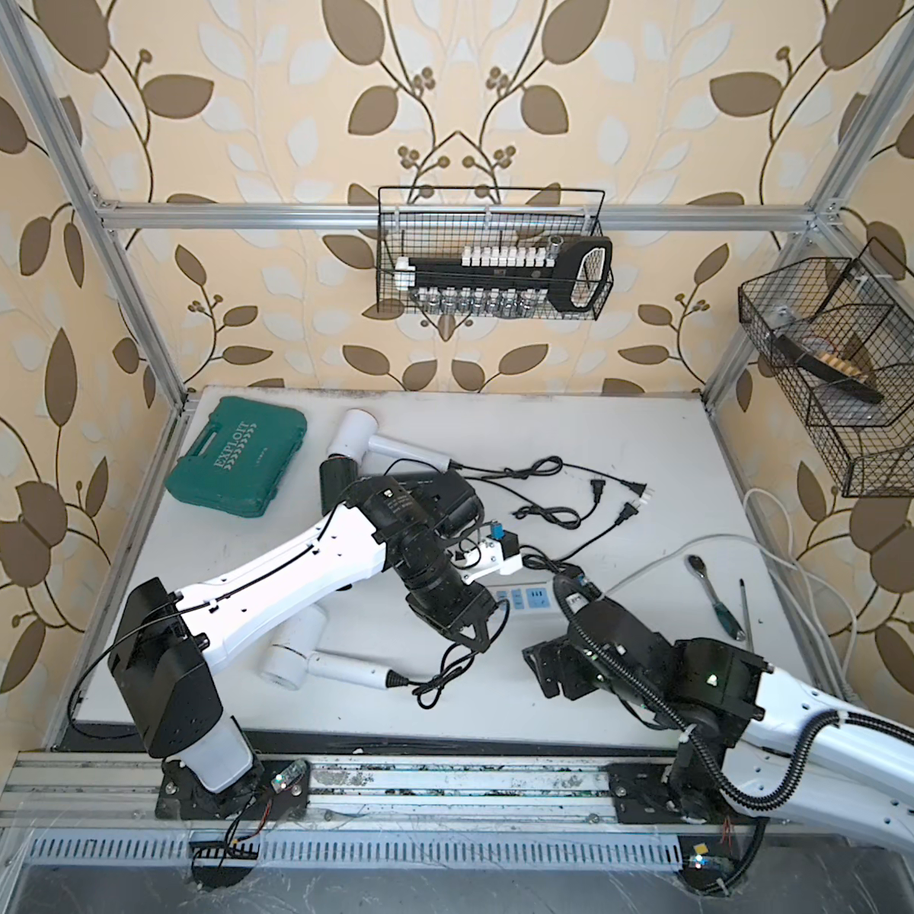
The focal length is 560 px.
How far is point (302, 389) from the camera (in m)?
1.250
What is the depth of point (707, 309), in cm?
109.3
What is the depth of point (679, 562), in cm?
97.0
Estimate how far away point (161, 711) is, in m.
0.430
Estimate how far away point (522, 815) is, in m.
0.741
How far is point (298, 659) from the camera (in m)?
0.819
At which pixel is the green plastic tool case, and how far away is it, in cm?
(237, 463), 105.4 cm
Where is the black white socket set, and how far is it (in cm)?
(569, 273), 84.8 cm
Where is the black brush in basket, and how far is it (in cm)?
(842, 375), 75.3 cm
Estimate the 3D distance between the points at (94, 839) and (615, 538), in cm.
89.8
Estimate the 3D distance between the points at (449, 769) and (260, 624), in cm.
47.3
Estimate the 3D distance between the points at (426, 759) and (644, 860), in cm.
29.5
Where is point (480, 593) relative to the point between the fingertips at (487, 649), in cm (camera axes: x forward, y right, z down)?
-6.9, -1.8, -8.6
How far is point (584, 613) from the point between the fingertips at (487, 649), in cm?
14.4
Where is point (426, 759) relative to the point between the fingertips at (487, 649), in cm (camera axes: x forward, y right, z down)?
9.0, -7.2, 18.5
